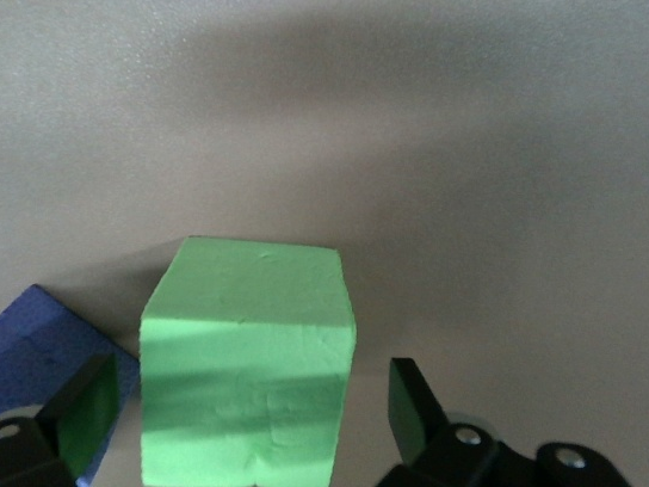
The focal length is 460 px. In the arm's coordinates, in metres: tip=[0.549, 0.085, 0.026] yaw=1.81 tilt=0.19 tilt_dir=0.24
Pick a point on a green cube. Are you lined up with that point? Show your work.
Green cube: pixel (248, 362)
Where the gripper would land: (253, 380)
Offset right in the picture ≈ 0.001 m
Offset up in the picture ≈ 0.026 m
Picture right, in the arm's axes = (cos(yaw), sin(yaw)) = (cos(1.81), sin(1.81)) = (-0.237, 0.972)
Picture up, in the arm's axes = (-sin(yaw), cos(yaw)) = (-0.972, -0.237)
Move = offset right * picture right + offset up * picture up = 0.001 * (-0.237, 0.972) + 0.026 * (-0.972, -0.237) = (-0.026, -0.005) m
Goal = tip + move = (0.549, 0.085) + (-0.026, -0.005) = (0.523, 0.080) m
Distance to move = sqrt((-0.026)^2 + (-0.005)^2) = 0.026 m
Lined up (within 0.02 m)? 0.026 >= 0.02, so no
